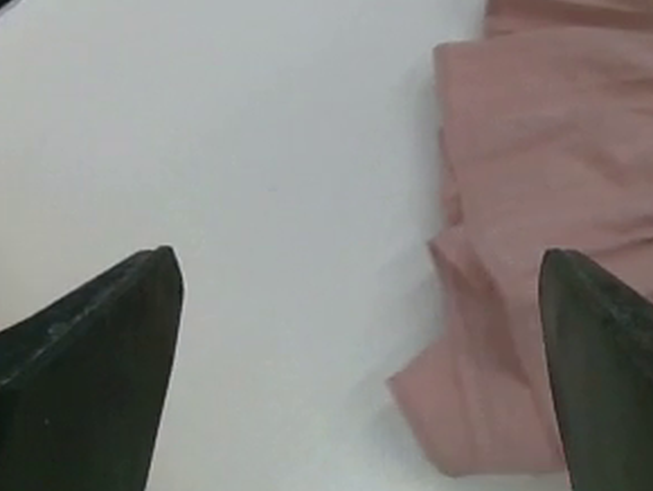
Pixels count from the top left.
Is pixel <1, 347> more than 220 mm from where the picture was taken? no
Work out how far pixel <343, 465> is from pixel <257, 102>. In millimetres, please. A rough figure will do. 193
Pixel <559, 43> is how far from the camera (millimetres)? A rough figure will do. 427
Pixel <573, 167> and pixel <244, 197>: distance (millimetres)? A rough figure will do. 168
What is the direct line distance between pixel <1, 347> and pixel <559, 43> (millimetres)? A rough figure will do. 374
